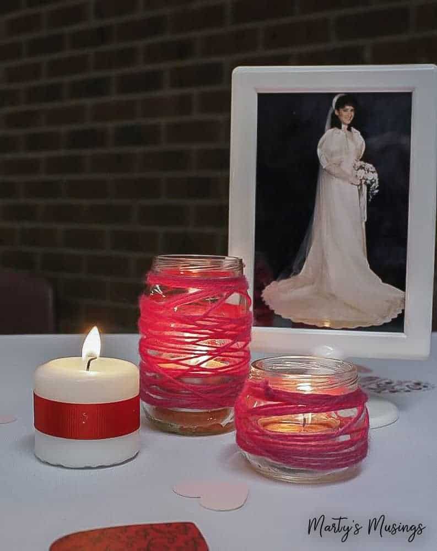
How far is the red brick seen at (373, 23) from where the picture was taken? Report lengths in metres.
About 2.71 m
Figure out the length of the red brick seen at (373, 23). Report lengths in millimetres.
About 190 mm
